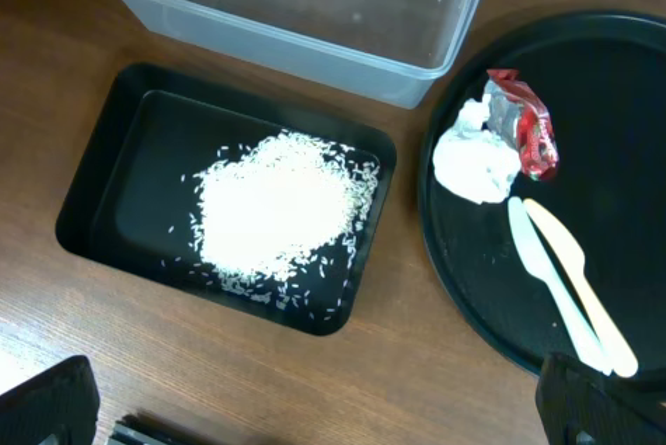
The side offset from the fingertips to the red wrapper works out to 189 millimetres right.
The axial distance from the jaws to the shallow black tray near x=174, y=117 is 376 millimetres.
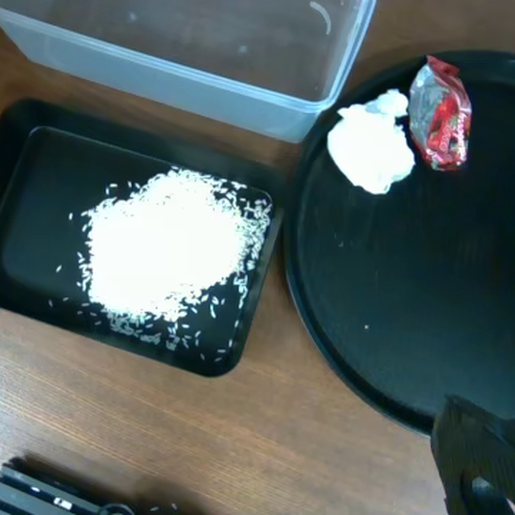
The side offset from the fingertips to the red wrapper works out to 203 millimetres right.
The axial distance from the jaws to the shallow black tray near x=59, y=155 is 376 millimetres.
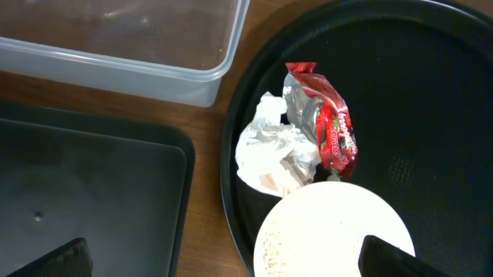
The side offset from the fingertips to the red wrapper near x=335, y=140 works out to 92 millimetres right.
The axial distance from the jaws to the red wrapper is 145 millimetres.
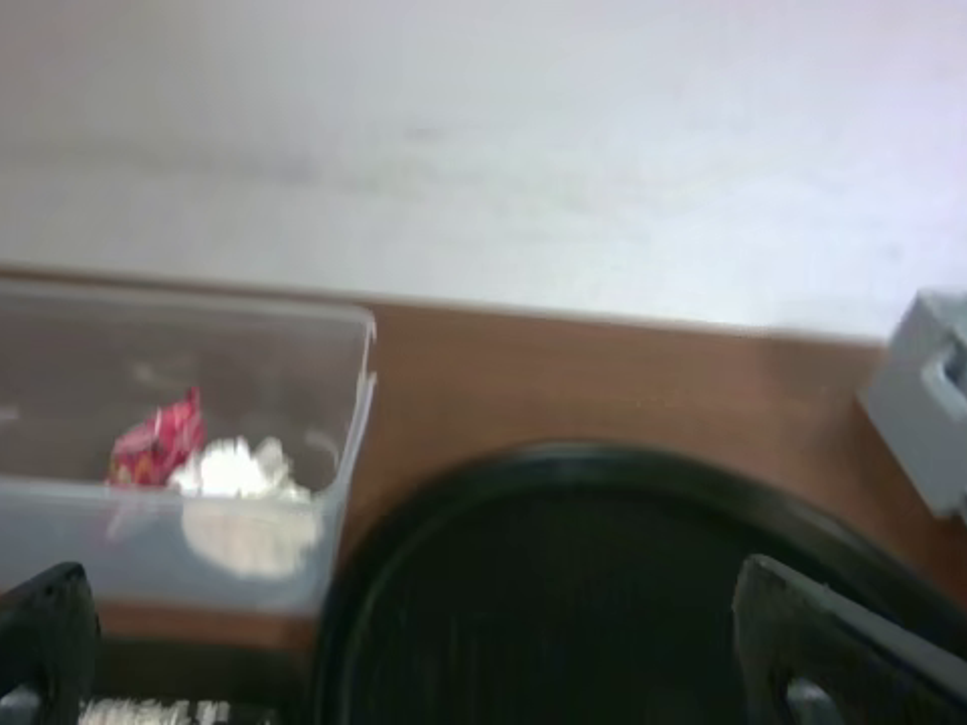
The side offset from the fingertips to the red wrapper works out to 165 millimetres left.
The axial distance from the jaws to the red wrapper is 276 millimetres.
